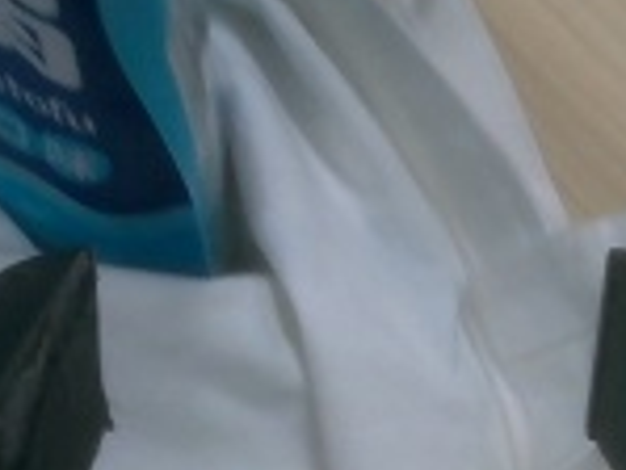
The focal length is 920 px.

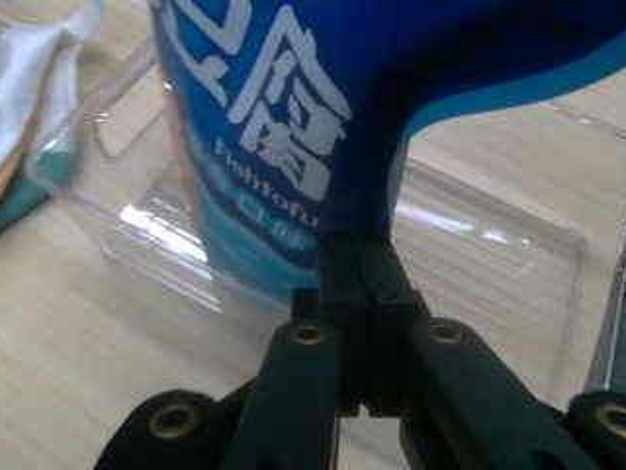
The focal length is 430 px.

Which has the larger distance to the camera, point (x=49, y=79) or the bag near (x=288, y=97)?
Point (x=49, y=79)
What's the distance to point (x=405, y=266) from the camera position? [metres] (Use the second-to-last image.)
0.226 metres
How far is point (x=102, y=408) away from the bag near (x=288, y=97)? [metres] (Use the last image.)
0.173 metres
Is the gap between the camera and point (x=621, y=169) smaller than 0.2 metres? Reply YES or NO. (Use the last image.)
NO
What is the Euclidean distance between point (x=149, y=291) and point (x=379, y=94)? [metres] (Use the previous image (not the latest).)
0.081 metres
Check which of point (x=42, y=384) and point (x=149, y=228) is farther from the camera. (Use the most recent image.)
Point (x=149, y=228)
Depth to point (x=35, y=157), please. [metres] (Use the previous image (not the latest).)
0.179 metres
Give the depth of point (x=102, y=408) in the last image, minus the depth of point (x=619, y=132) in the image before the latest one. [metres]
-0.112 metres
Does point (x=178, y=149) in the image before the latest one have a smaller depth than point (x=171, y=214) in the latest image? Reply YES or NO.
YES
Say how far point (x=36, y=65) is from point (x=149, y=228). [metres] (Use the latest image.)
0.109 metres
